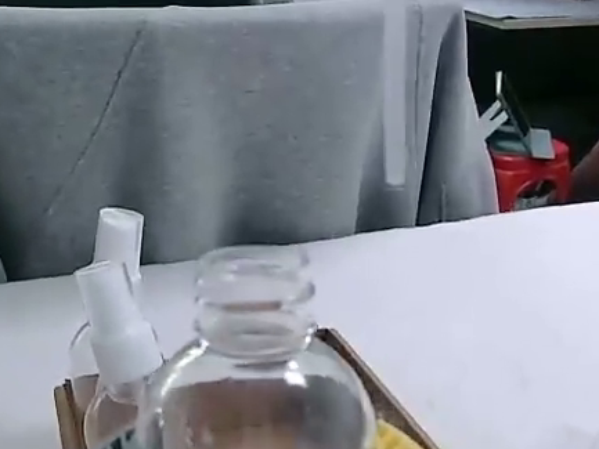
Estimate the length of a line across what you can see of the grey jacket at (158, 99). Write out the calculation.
Physical size ~ 16.8 cm
Edge pixels: (146, 9), (180, 259)
Size in the image = sqrt((180 - 146)**2 + (259 - 9)**2) = 252 px
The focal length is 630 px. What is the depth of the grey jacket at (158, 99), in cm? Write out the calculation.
Distance from the camera = focal length * physical size / size in the image = 630 * 16.8 / 252 = 42.0 cm
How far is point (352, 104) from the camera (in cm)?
44.8
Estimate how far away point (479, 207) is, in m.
0.513
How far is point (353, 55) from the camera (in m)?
0.434
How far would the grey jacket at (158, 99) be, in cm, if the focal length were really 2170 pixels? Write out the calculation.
Distance from the camera = focal length * physical size / size in the image = 2170 * 16.8 / 252 = 144.7 cm
